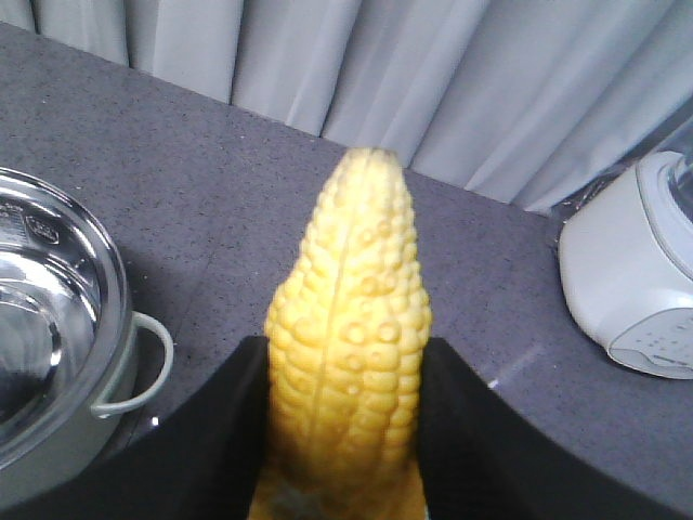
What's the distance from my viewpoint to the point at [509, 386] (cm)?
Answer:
Roughly 56.7 cm from the viewpoint.
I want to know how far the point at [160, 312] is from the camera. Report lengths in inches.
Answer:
19.6 in, roughly.
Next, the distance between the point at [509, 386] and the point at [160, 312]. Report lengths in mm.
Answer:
About 361 mm, straight-line.
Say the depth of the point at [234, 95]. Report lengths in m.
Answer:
Close to 0.674 m.
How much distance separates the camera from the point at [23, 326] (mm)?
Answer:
Its depth is about 432 mm.
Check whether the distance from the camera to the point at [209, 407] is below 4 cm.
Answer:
no
